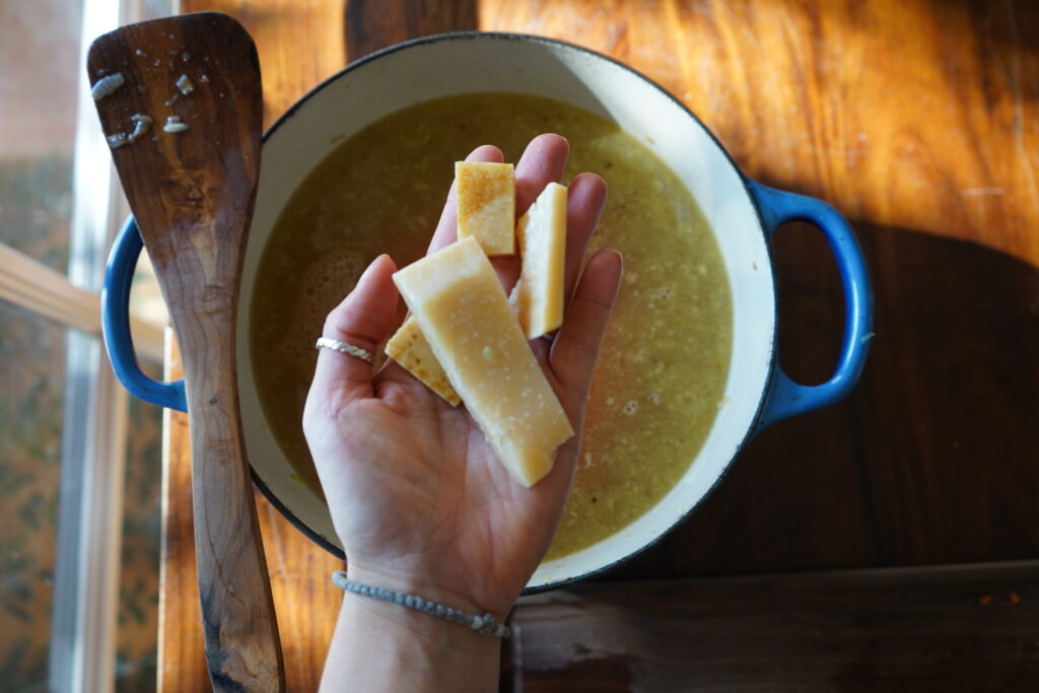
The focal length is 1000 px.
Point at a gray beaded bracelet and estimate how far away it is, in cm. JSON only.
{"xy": [425, 606], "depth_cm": 37.3}
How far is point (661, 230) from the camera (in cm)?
48.1
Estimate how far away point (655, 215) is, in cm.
48.3
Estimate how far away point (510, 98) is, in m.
0.489
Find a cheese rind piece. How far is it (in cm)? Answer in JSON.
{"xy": [486, 356], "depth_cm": 39.2}
